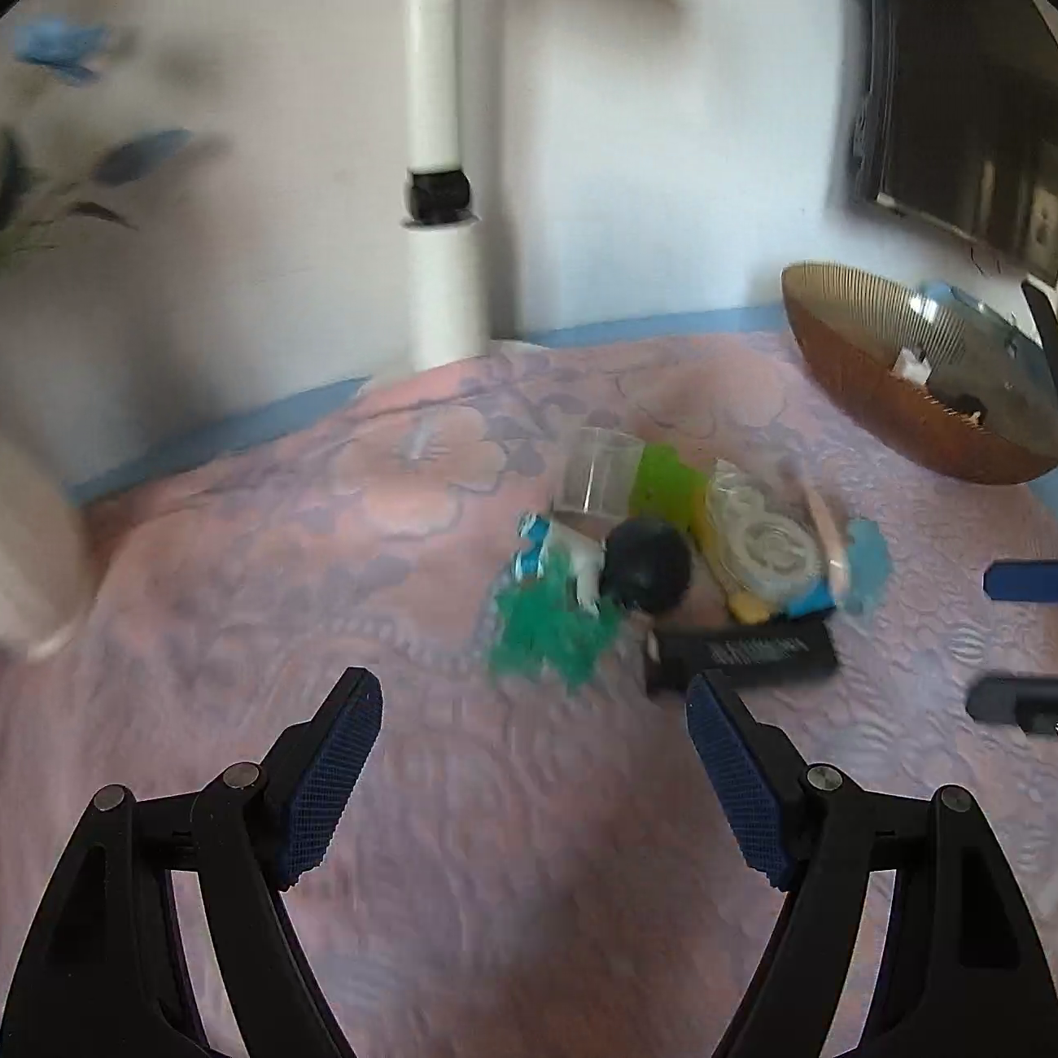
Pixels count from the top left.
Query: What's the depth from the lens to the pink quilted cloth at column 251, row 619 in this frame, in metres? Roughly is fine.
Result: 0.20 metres.
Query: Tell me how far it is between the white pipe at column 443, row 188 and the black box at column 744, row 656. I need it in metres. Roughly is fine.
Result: 0.26 metres.
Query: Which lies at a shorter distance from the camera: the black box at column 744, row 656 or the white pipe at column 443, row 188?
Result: The black box.
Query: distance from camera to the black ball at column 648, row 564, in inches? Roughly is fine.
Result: 7 inches.
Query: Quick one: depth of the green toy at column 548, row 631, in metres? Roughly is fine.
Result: 0.18 metres.
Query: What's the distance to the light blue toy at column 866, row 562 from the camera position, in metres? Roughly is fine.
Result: 0.19 metres.
